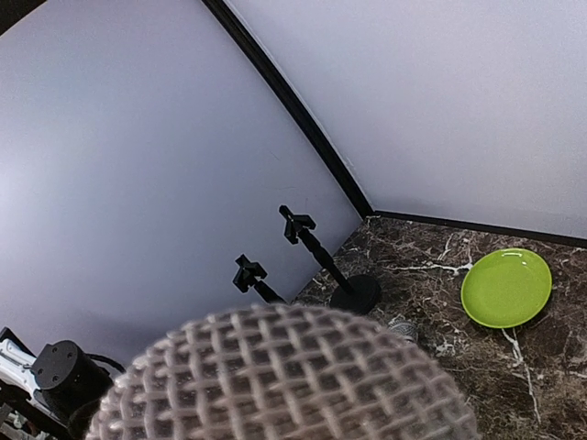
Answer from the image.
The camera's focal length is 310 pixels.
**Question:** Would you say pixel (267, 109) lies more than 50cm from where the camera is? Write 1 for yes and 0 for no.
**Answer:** 1

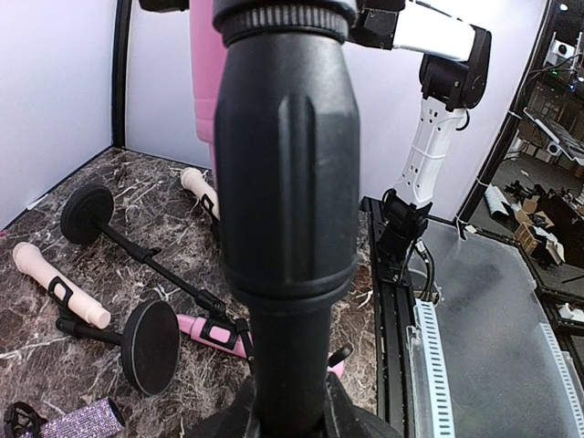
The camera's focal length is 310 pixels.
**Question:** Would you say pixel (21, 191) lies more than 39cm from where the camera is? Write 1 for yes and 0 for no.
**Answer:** 1

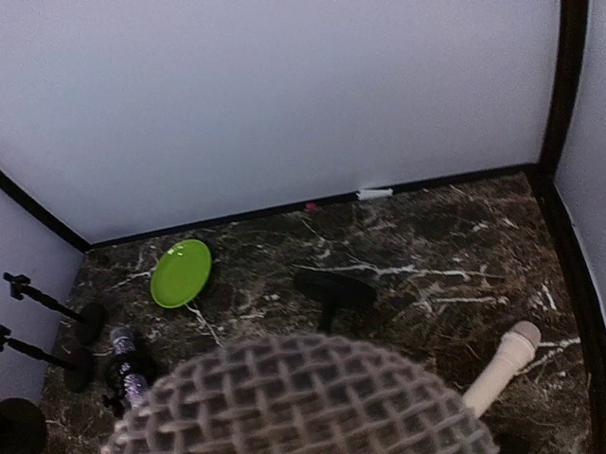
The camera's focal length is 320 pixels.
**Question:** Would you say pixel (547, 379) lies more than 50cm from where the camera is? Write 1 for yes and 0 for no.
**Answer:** 0

